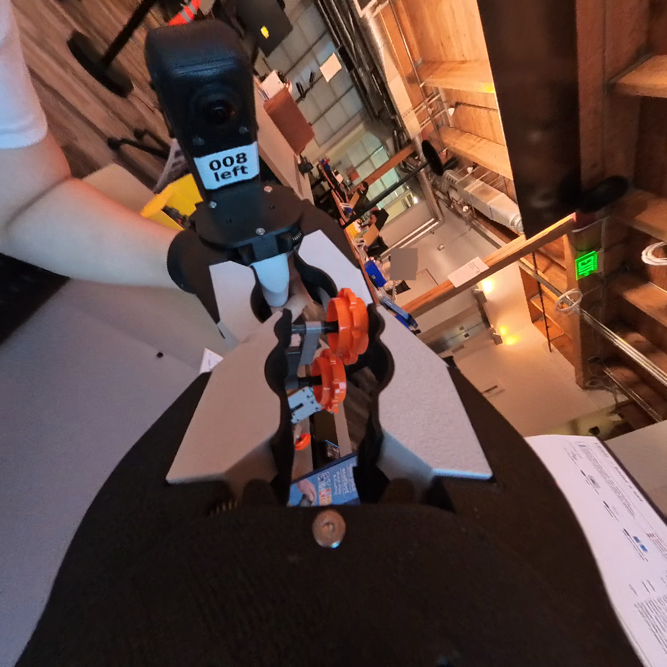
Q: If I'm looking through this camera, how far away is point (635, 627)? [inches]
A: It's about 12.6 inches away.
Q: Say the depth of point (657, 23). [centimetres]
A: Somewhere near 203.6 centimetres.
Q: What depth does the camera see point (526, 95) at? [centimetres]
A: Approximately 228.5 centimetres.
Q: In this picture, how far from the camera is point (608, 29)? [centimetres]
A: Close to 208.2 centimetres.
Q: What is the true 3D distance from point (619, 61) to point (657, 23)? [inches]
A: Straight line: 9.0 inches.
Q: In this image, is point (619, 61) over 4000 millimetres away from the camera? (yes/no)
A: no
